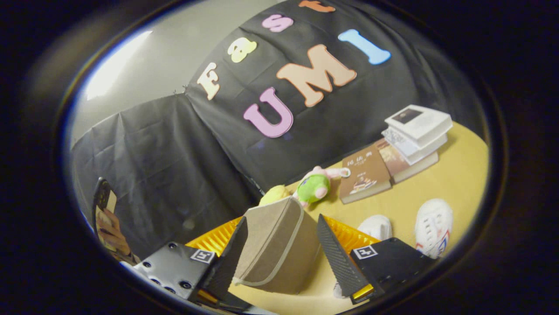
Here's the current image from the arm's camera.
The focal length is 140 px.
From the camera, how far is the wall located at (174, 148)? 32.0 inches
Is the camera more than 4 inches away from the storage box located at (275, 245)? Answer yes or no. Yes
What's the straight distance from the surface at (191, 201) over to the plush toy located at (314, 186)? 29.6 inches
